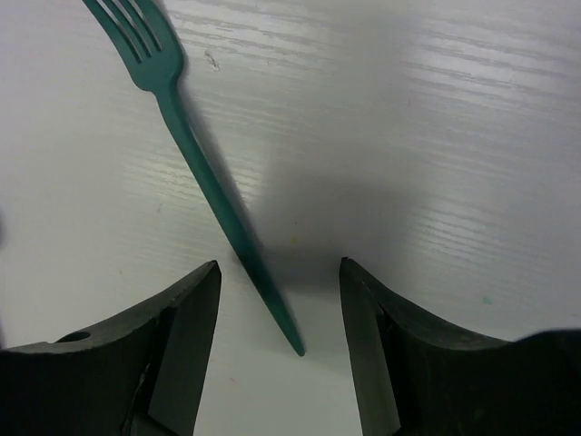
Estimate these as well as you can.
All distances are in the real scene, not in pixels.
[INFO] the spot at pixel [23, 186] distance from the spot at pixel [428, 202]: 18.4 centimetres.
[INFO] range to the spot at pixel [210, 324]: 13.0 centimetres.
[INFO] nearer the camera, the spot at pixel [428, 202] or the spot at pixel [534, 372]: The spot at pixel [534, 372].
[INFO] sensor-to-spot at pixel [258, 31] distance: 12.3 centimetres.
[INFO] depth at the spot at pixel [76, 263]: 18.3 centimetres.
